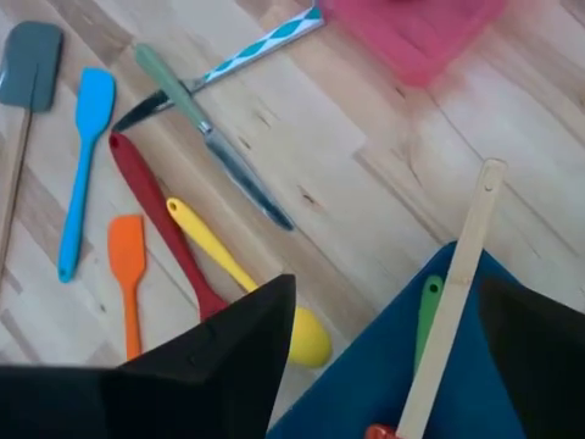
**Question:** left shift needed to align gripper with the blue spatula located at <98, 83>?
A: No B: Yes
**Answer:** B: Yes

**Question:** In the approach direction, what's the distance between the fingertips and the red turner?
A: 26 centimeters B: 14 centimeters
**Answer:** A: 26 centimeters

**Question:** In the wrist-mounted camera's frame, is an up or a down shift needed to point at the blue spatula located at <98, 83>?
A: down B: up
**Answer:** B: up

**Question:** Advance the TCP 70 centimeters along its approach direction: would it remain short of the blue spatula located at <98, 83>?
A: Yes B: No
**Answer:** B: No

**Question:** Which is in closer range of the fingertips, the yellow spoon or the orange spatula located at <124, 232>?
A: the yellow spoon B: the orange spatula
**Answer:** A: the yellow spoon

